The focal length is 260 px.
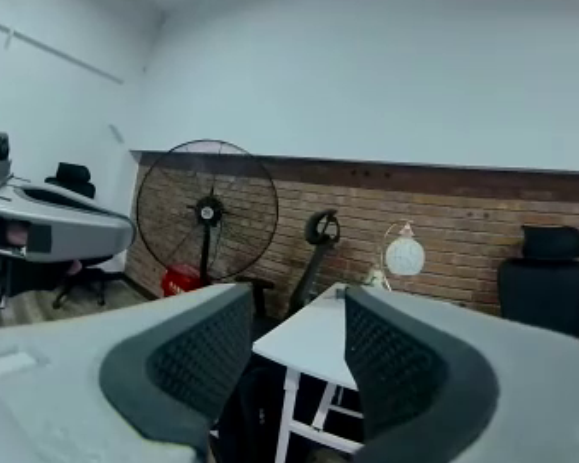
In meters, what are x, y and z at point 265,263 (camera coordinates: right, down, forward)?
(-0.157, 0.216, 1.748)

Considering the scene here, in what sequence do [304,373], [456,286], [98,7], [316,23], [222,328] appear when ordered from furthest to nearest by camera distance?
[98,7] > [316,23] > [456,286] > [304,373] > [222,328]

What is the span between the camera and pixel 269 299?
1742 mm

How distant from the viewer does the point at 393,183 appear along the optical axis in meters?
1.323

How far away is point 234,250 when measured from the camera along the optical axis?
5.620 feet

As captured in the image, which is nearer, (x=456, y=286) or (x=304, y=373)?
(x=304, y=373)

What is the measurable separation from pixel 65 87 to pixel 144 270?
6.360ft

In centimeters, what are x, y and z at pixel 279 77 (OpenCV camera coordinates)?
(-7.7, -99.1, 148.3)

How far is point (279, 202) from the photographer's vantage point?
5.517ft

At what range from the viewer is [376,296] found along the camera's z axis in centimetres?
9.9

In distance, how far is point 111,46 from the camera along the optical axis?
6.376ft

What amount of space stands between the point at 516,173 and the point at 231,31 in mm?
2251

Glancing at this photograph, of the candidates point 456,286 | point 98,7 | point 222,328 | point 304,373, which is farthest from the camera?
point 98,7

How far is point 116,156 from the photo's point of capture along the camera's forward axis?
8.005 ft

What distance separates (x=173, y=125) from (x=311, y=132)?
1361 mm

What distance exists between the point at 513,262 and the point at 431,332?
4.143 feet

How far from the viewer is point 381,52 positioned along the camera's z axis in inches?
45.14

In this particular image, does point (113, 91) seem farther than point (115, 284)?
No

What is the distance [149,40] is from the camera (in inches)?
88.01

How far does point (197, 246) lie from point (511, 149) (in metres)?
1.751

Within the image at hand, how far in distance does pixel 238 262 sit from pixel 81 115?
213.9 centimetres

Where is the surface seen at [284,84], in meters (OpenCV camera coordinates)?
(-0.041, -0.926, 1.466)
